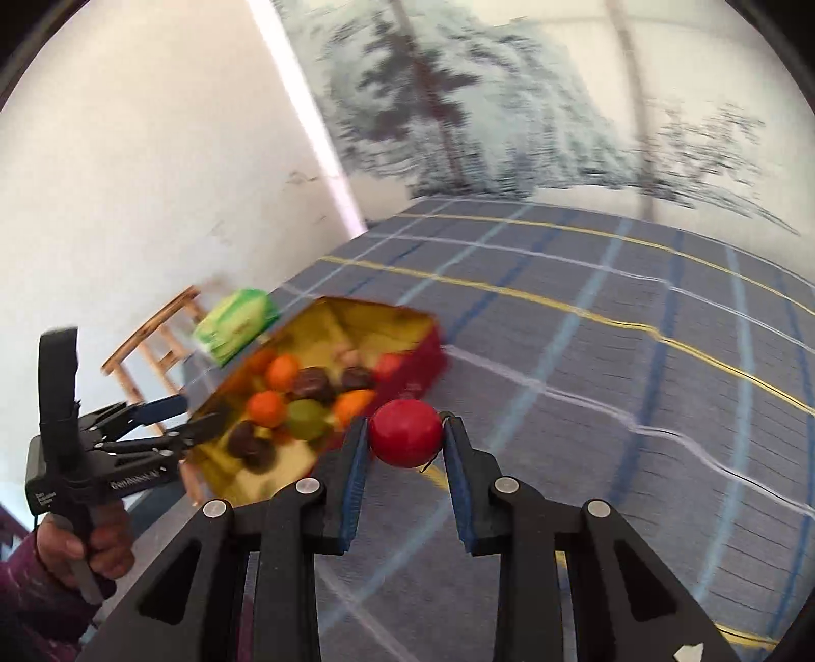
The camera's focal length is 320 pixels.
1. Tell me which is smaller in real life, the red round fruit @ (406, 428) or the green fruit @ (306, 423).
red round fruit
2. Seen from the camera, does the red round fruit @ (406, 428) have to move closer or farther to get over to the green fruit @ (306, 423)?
farther
